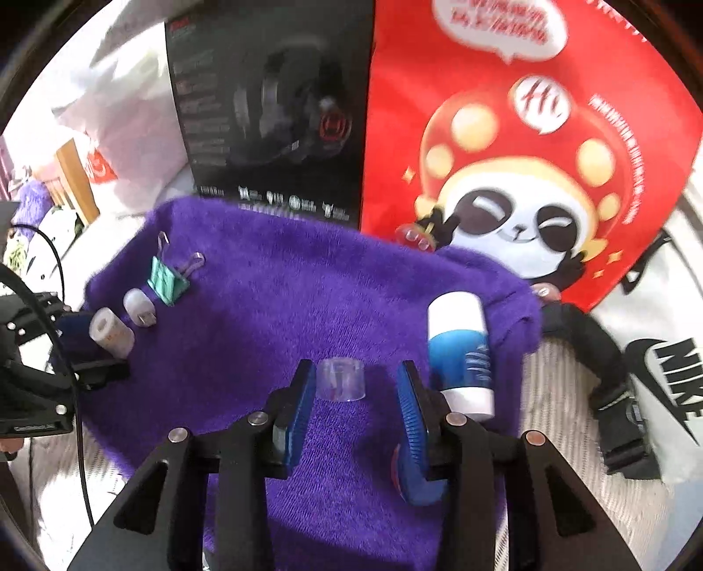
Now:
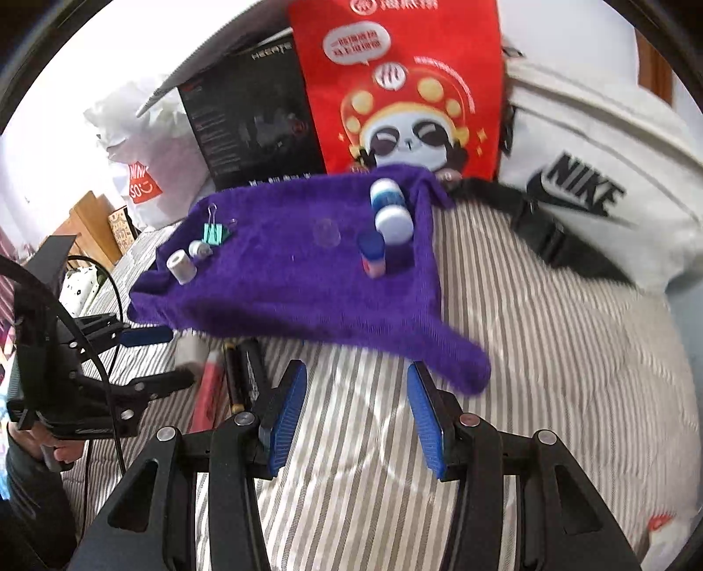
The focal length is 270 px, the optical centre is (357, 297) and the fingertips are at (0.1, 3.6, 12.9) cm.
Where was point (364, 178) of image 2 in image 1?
[426, 266]
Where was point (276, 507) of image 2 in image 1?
out of view
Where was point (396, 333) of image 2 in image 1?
out of view
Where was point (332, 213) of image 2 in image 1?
[355, 307]
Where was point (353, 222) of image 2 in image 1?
[389, 342]
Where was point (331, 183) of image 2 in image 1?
[367, 253]
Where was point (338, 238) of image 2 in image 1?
[361, 394]
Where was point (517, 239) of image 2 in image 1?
[591, 419]
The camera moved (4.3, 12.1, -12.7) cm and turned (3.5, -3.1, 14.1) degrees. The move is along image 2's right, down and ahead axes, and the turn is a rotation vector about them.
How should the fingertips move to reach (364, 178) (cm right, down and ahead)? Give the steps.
In image 1: (426, 266)
Lens distortion: too large to triangulate
Estimated depth ≈ 30.0 cm
Right of the camera ≈ 0.8 cm
Down from the camera ≈ -14.2 cm
From the fingertips = (right, down, depth) - fingertips = (0.8, -14.2, 30.0) - (0.1, 3.6, 12.9) = (0.7, -17.8, 17.1) cm
Would closing now pinch that exact spot? no
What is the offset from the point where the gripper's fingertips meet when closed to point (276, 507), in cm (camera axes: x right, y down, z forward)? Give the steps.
In image 1: out of view, so can't triangulate
Estimated depth ≈ 13.1 cm
Right of the camera ≈ -5.3 cm
Down from the camera ≈ 13.8 cm
From the fingertips = (right, down, depth) - fingertips = (-5.3, 13.8, 13.1) - (0.1, 3.6, 12.9) = (-5.4, 10.2, 0.2) cm
Would closing now pinch that exact spot? no
